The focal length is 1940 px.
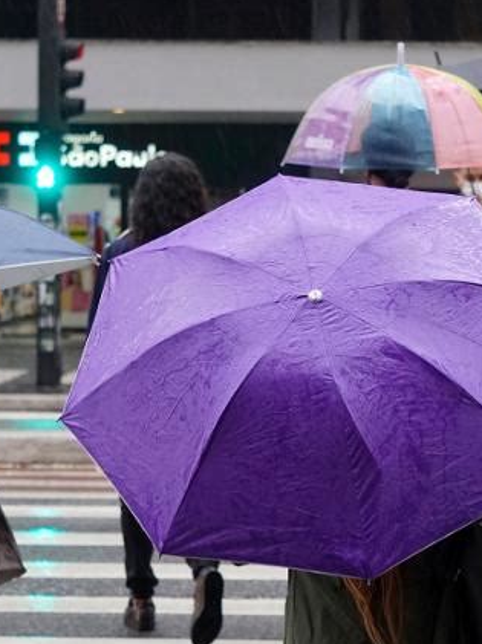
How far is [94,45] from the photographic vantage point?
2516cm

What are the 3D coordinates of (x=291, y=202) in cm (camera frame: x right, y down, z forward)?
(9, -22, 353)

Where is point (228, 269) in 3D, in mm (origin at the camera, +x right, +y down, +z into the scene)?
(-21, -90, 3363)

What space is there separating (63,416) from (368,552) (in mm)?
625

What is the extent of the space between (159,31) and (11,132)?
9.67 ft

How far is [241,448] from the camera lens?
10.3 ft

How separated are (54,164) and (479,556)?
1602 centimetres

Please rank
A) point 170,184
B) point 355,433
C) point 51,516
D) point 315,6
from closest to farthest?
point 355,433 → point 170,184 → point 51,516 → point 315,6

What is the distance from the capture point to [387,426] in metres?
3.11

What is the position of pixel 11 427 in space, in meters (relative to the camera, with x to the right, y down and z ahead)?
(-1.99, 0.92, 16.88)

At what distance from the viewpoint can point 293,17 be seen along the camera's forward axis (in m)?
27.9

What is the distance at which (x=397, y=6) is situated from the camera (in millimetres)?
27547

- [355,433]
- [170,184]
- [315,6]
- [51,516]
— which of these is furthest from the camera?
[315,6]

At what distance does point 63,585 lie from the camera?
9.39 meters

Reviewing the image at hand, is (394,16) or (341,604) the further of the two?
(394,16)

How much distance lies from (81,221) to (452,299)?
922 inches

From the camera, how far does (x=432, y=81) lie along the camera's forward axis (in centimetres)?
769

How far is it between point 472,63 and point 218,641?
227 inches

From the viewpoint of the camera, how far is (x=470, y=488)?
313 cm

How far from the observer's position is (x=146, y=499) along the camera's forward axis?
3235 mm

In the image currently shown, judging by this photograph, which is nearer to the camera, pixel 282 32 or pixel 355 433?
pixel 355 433

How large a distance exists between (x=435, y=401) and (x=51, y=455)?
39.1 ft

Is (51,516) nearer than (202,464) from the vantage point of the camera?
No
